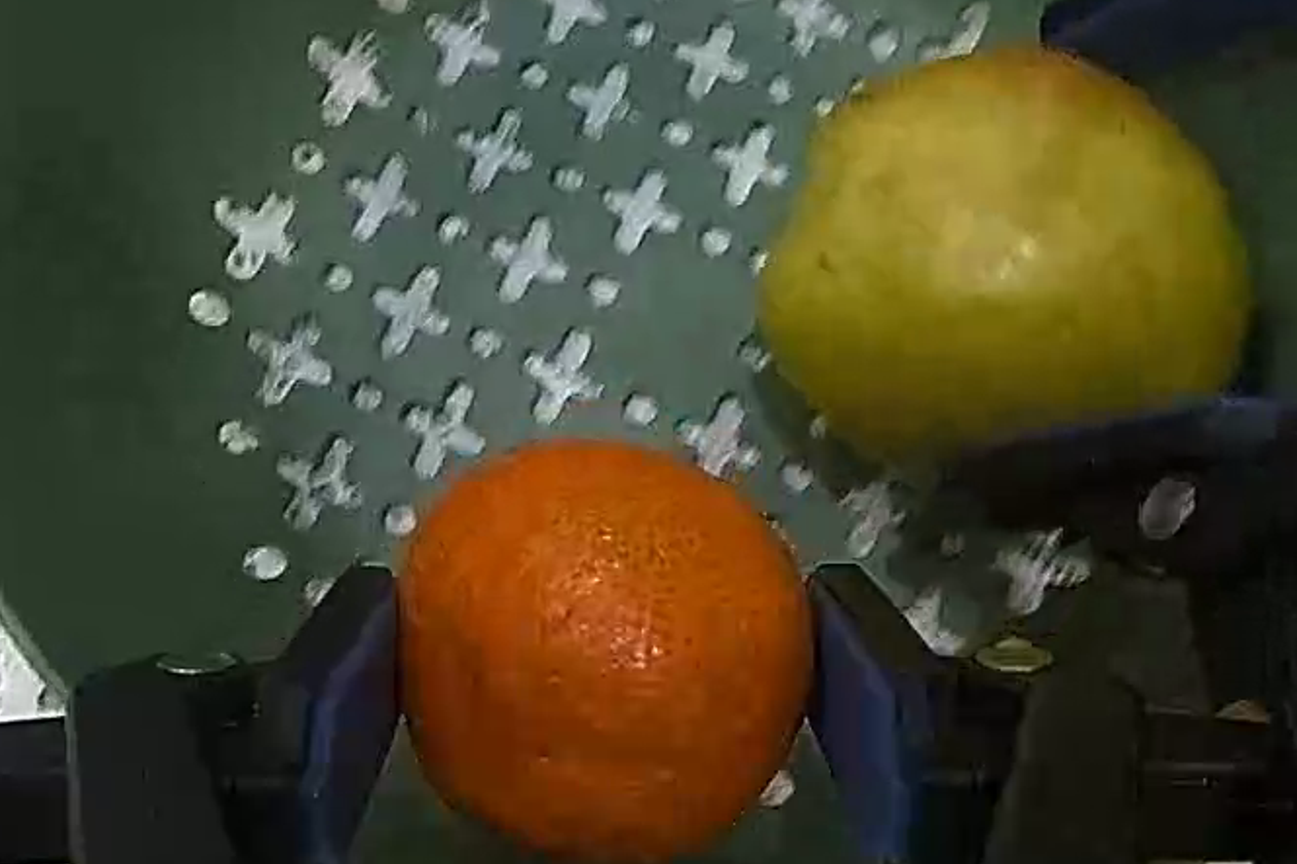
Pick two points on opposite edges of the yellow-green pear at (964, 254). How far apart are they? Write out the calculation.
Physical span: about 6.8 cm
Endpoints: (757, 305), (1225, 191)
Apparent span = sqrt((1225 - 757)^2 + (305 - 191)^2) = 482 px
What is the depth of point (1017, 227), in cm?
18.1
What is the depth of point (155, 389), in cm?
19.7
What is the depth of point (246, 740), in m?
0.105
